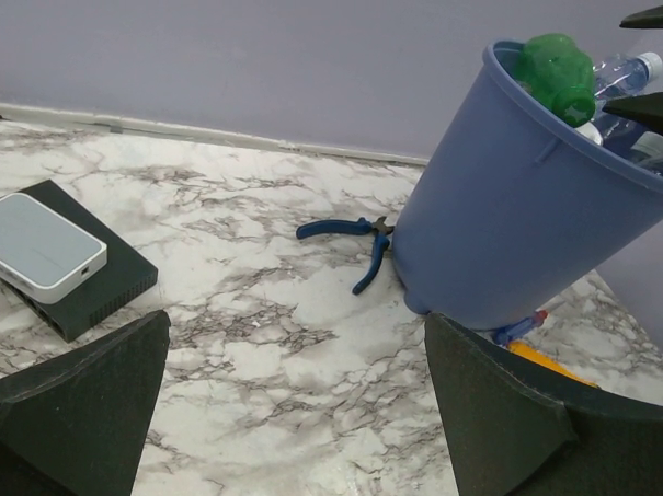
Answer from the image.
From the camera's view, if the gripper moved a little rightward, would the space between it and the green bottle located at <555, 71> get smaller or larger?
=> smaller
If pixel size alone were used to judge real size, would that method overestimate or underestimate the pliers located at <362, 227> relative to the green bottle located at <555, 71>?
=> underestimate
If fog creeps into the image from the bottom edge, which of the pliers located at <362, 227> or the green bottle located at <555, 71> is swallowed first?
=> the pliers
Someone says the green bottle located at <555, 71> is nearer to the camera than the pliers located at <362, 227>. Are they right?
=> yes
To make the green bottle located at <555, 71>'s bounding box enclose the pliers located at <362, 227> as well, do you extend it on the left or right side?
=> left
